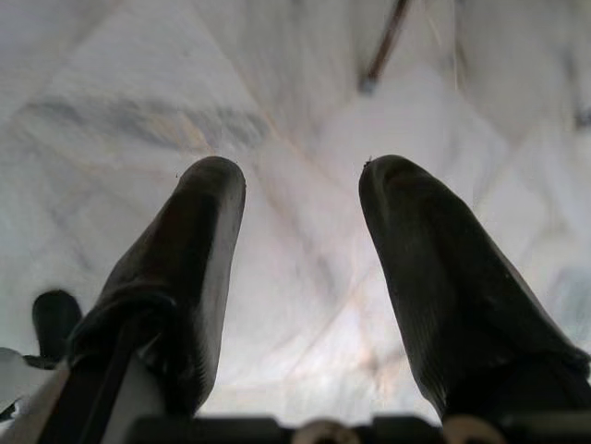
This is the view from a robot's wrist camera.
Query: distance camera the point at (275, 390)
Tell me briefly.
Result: Estimated at 25.4 inches.
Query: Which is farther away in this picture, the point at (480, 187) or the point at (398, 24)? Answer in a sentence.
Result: The point at (480, 187) lies farther out.
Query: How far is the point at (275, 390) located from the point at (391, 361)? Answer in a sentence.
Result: The distance is about 8.6 inches.
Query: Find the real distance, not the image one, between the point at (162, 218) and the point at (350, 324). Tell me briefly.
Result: Straight line: 25.1 inches.
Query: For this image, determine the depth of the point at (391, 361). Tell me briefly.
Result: Around 26.9 inches.
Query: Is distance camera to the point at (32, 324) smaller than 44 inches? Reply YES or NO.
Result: YES
